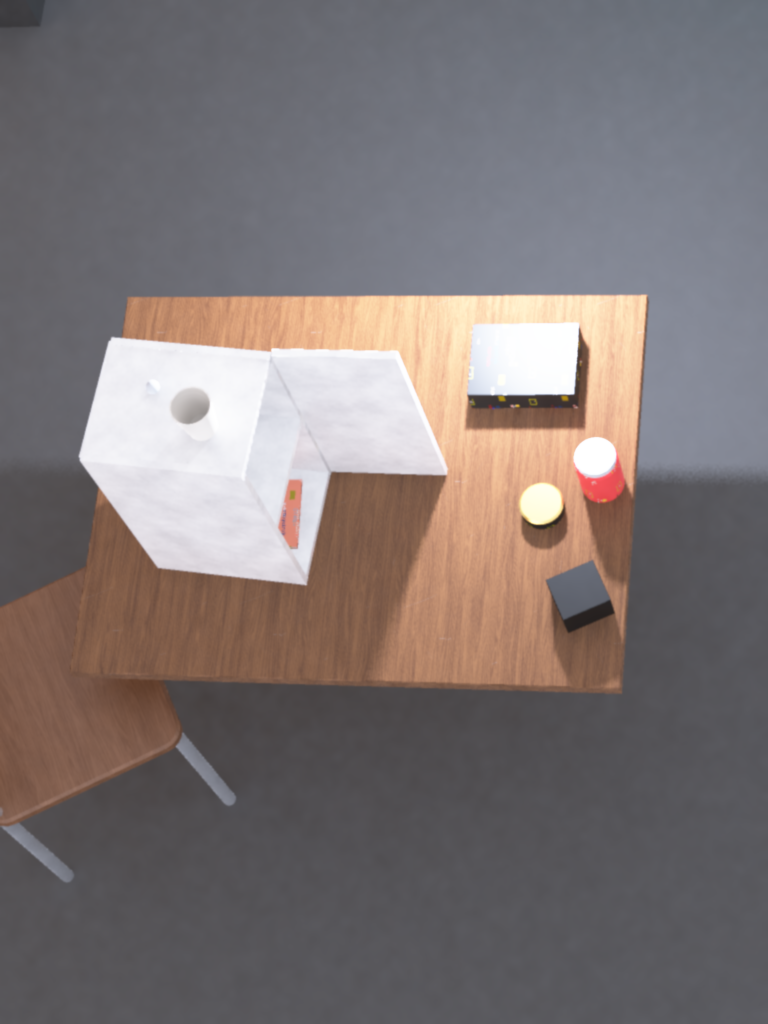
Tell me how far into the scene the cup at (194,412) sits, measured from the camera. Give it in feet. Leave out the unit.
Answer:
15.2
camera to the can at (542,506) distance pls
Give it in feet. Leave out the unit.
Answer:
16.3
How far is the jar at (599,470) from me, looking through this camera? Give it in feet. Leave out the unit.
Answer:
16.0
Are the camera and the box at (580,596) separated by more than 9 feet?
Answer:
Yes.
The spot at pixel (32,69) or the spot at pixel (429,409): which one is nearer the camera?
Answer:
spot at pixel (429,409)
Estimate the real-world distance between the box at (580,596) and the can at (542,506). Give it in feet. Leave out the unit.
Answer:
0.7
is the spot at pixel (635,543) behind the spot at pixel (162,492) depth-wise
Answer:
Yes.
